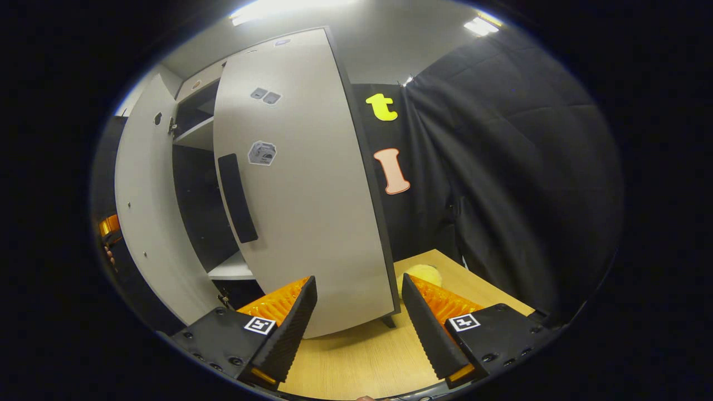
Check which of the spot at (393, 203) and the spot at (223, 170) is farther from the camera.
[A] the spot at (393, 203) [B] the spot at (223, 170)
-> A
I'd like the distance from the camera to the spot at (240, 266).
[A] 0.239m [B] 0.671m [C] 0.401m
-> C
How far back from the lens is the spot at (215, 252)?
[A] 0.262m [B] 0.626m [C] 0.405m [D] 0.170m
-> C
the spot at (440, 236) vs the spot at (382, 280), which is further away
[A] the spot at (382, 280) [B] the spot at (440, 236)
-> B
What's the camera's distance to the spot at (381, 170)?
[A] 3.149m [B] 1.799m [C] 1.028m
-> C
